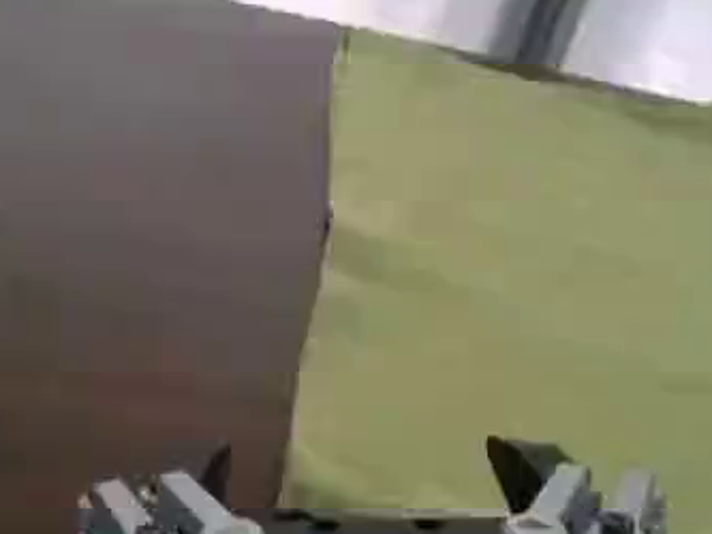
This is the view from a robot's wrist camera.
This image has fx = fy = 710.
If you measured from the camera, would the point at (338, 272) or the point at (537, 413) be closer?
the point at (537, 413)
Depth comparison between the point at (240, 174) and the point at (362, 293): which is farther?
the point at (240, 174)
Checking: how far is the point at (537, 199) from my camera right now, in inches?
about 18.0 inches
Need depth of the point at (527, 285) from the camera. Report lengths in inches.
about 14.9 inches
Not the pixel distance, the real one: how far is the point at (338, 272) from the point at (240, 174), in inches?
about 3.9 inches
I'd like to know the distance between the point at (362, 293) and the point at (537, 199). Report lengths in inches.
about 6.8 inches
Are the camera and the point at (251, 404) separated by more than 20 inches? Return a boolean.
false
